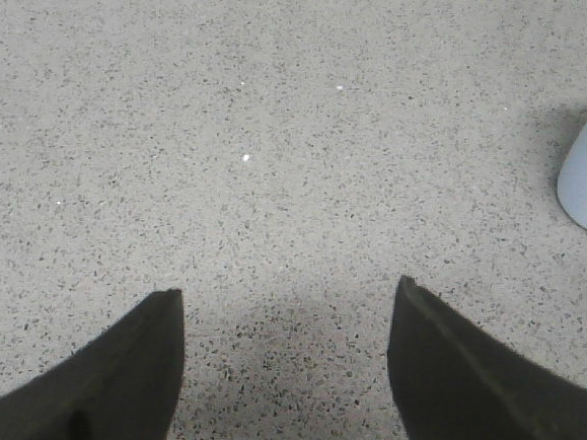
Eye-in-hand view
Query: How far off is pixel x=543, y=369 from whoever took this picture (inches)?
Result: 3.2
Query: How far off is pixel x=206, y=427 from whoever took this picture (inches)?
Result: 9.7
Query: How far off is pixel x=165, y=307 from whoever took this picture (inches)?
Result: 4.1
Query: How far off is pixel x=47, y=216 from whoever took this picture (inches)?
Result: 11.4
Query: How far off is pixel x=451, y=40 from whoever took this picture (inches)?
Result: 14.2
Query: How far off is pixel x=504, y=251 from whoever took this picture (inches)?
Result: 11.5
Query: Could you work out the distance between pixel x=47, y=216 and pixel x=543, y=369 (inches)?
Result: 11.0
